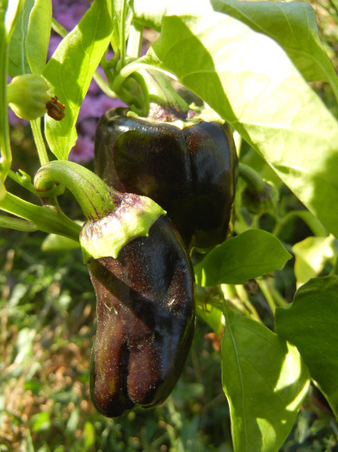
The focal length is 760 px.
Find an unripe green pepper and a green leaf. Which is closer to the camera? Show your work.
Unripe green pepper: at (141, 321), depth ≈ 33.6 cm
Green leaf: at (242, 259), depth ≈ 37.8 cm
Compare the depths: 33.6 < 37.8
Answer: unripe green pepper
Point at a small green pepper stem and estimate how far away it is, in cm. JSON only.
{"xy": [78, 187], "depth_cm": 33.1}
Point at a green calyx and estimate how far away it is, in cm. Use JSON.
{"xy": [100, 208], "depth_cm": 33.5}
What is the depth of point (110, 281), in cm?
33.5
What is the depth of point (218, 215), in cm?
37.6
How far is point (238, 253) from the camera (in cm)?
37.9
